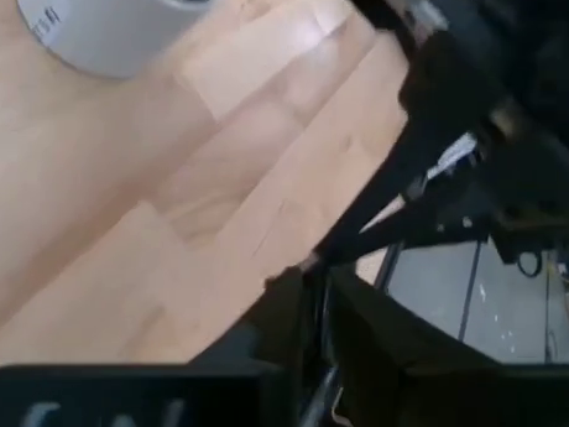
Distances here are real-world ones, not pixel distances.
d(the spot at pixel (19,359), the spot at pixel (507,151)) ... 19.8 centimetres
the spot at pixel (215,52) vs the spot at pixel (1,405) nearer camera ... the spot at pixel (1,405)
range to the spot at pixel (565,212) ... 11.7 centimetres
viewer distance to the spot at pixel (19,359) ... 16.3 centimetres
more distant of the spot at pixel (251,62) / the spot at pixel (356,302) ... the spot at pixel (251,62)
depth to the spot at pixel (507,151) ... 11.8 centimetres
